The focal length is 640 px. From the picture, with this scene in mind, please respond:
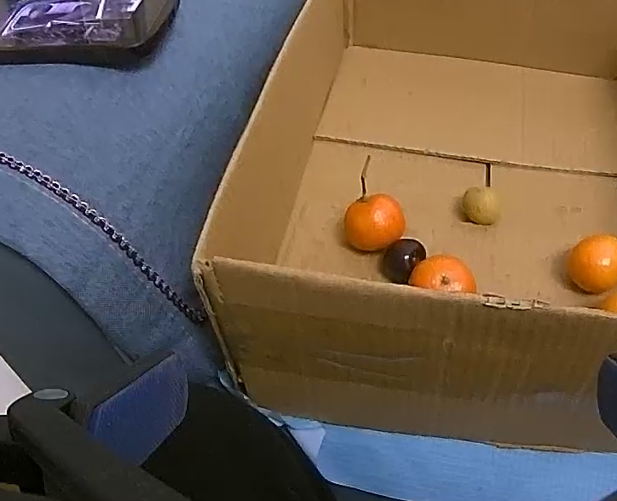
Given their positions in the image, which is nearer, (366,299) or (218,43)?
(366,299)

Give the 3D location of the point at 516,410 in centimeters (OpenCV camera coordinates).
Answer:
(10.7, 8.5, 31.3)

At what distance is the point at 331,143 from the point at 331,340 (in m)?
0.213

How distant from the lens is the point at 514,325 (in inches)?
10.31

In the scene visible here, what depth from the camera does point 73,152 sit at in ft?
1.021

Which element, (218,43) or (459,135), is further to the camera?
(459,135)

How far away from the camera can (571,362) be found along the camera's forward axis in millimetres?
272

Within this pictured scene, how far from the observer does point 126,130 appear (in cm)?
33.0

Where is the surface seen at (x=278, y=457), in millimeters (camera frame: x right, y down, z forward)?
(-19, 118, 350)

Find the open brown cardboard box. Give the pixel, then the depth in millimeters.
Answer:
(483, 360), 285 millimeters

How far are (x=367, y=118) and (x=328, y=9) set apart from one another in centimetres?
9.1

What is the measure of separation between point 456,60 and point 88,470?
518 mm

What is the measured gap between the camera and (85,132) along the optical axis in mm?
320

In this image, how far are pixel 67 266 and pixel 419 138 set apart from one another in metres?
0.287

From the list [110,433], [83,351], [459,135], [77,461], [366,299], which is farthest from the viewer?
[459,135]

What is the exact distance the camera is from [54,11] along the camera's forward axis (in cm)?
36.3

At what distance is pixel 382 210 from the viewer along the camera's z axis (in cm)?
38.5

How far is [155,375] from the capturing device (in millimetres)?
130
